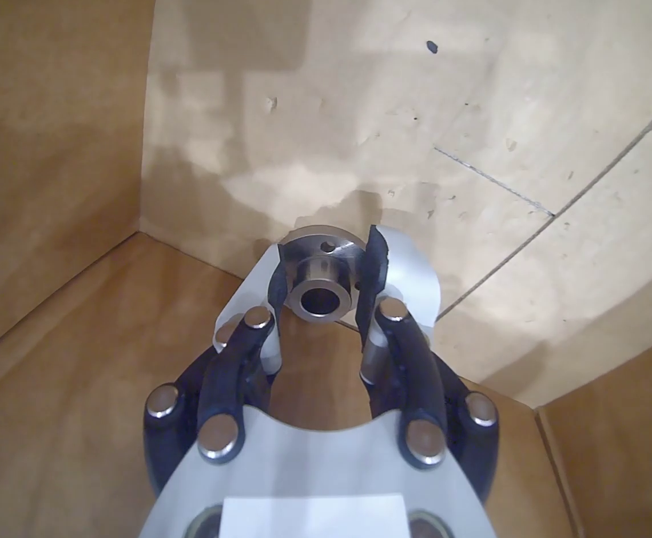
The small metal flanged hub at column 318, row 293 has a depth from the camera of 0.130 metres.
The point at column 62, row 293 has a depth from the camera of 0.113 metres.
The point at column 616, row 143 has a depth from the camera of 0.088 metres.
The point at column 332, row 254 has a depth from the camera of 0.125 metres.
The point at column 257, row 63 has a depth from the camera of 0.092 metres.
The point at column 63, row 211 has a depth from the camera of 0.096 metres.
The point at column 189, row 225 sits 0.142 metres from the camera.
